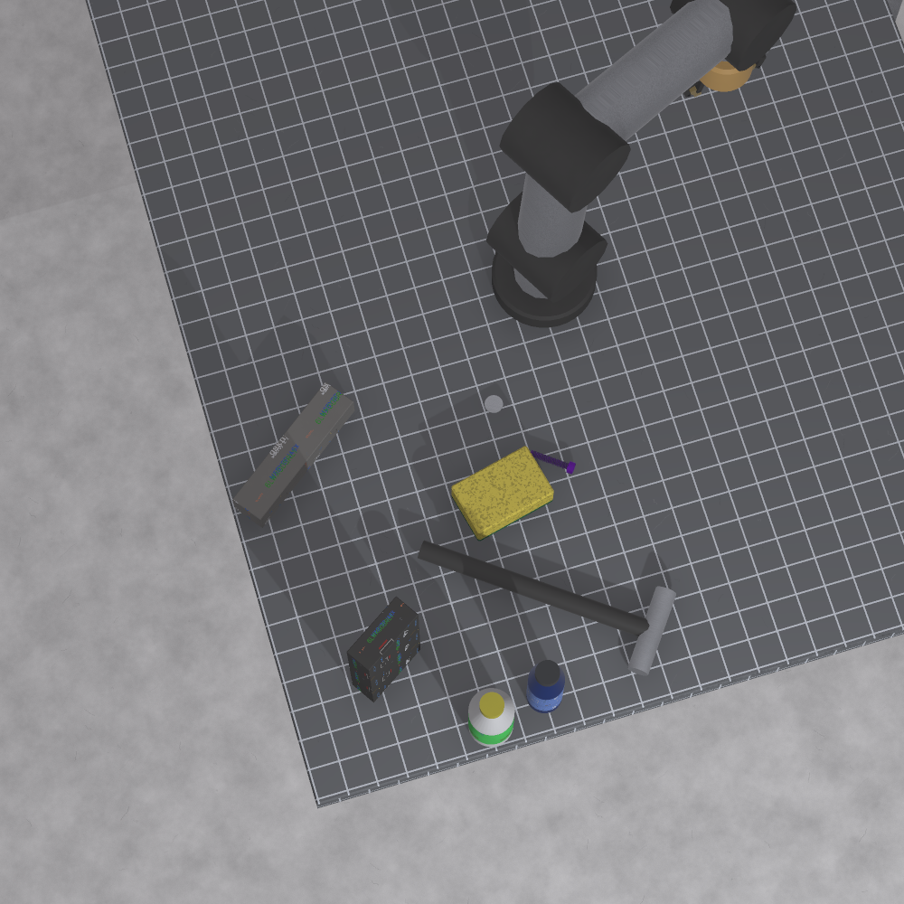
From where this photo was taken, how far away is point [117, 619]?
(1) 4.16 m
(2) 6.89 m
1
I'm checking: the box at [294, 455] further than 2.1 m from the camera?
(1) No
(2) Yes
2
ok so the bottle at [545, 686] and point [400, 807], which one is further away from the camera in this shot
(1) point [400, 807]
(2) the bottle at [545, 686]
1
